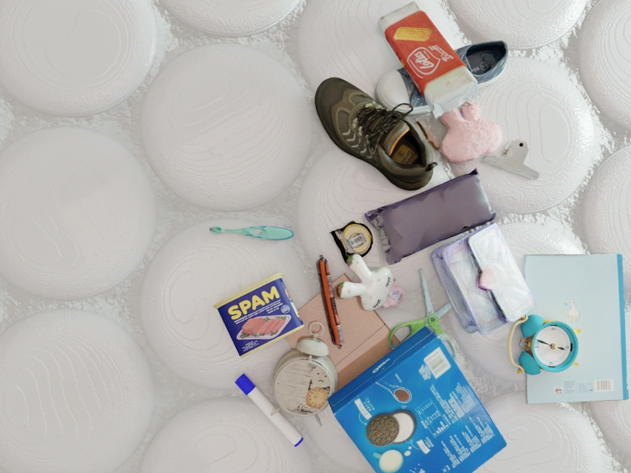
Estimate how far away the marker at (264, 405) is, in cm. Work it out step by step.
Edge pixels: (238, 377), (300, 443)
Real size across the view ≈ 14.4 cm
Size in the image = √((300 − 238)² + (443 − 377)²) = 91 px
Focal length ≈ 600 px
Depth = focal length × real size / size in the image = 600 × 14.4 / 91 = 94.9 cm
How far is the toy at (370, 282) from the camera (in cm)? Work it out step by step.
Edge pixels: (348, 266), (403, 291)
Real size across the view ≈ 9.7 cm
Size in the image = √((403 − 348)² + (291 − 266)²) = 60 px
Depth = focal length × real size / size in the image = 600 × 9.7 / 60 = 97.0 cm
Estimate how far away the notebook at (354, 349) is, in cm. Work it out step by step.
Edge pixels: (304, 303), (373, 364)
Real size across the view ≈ 14.9 cm
Size in the image = √((373 − 304)² + (364 − 303)²) = 92 px
Depth = focal length × real size / size in the image = 600 × 14.9 / 92 = 97.2 cm
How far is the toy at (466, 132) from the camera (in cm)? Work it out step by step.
Edge pixels: (440, 142), (501, 142)
Real size across the view ≈ 10.1 cm
Size in the image = 501 − 440 = 61 px
Depth = focal length × real size / size in the image = 600 × 10.1 / 61 = 99.3 cm
